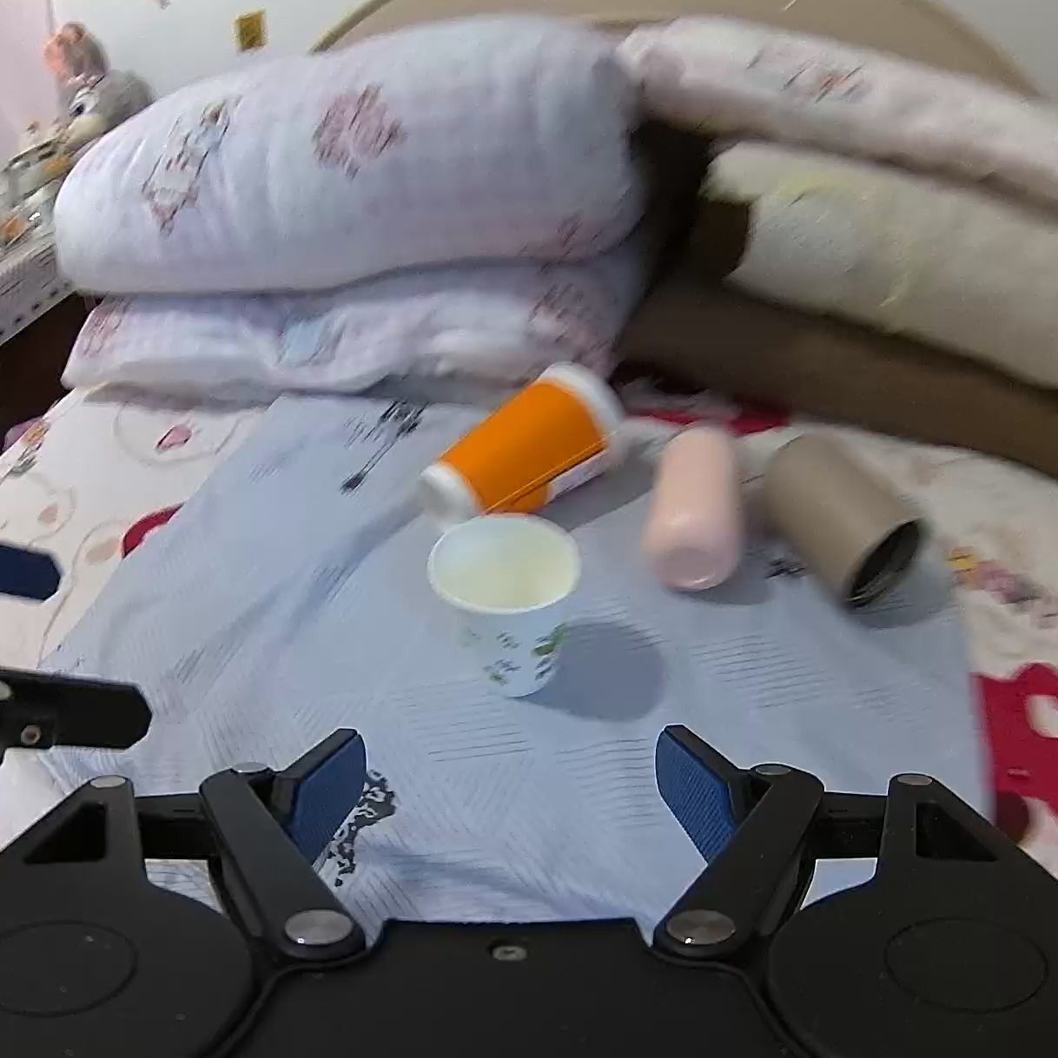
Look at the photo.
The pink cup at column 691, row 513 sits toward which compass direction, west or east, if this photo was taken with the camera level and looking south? west
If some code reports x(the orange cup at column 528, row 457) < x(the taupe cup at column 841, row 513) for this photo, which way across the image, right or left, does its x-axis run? right
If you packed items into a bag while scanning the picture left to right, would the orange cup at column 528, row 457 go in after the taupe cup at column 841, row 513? no
